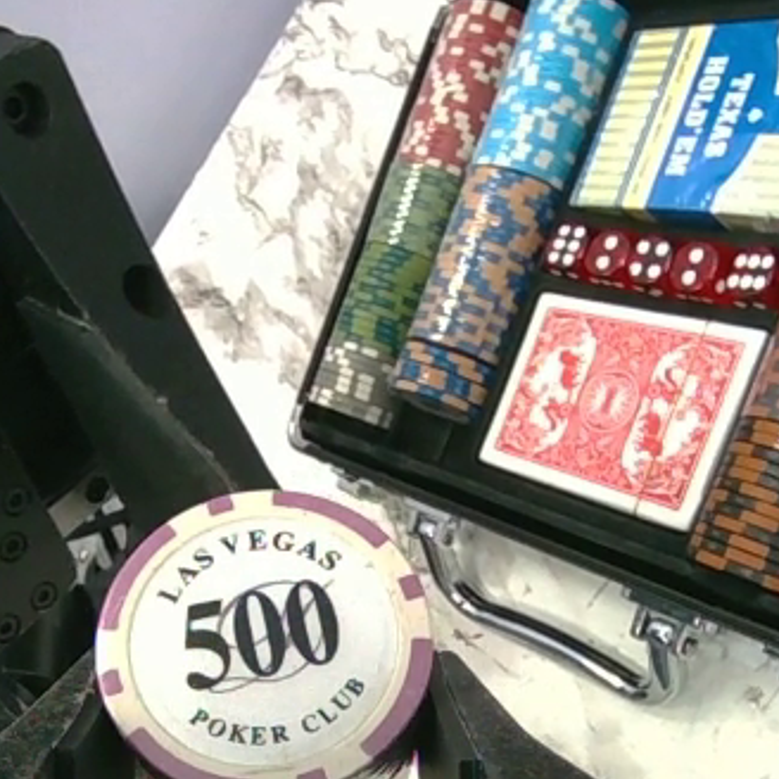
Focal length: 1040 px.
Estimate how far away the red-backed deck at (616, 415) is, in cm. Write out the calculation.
True size ~ 6.6 cm
Endpoints: (586, 500), (654, 310)
Size in the image = sqrt((654 - 586)**2 + (500 - 310)**2) = 202 px
Distance = focal length * true size / size in the image = 1040 * 6.6 / 202 = 34.0 cm
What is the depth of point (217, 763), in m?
0.11
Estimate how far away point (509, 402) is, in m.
0.38
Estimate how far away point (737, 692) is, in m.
0.32
